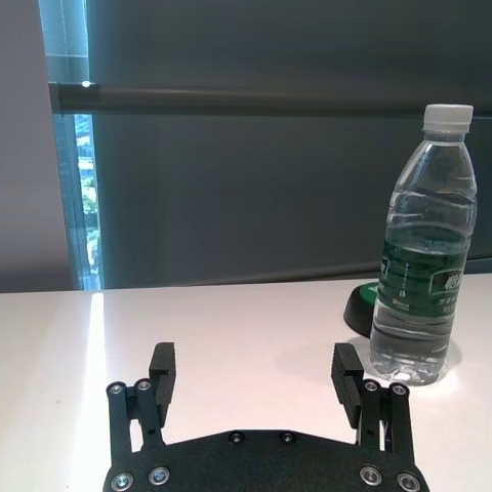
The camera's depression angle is 20 degrees.
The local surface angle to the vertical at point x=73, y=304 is 90 degrees.
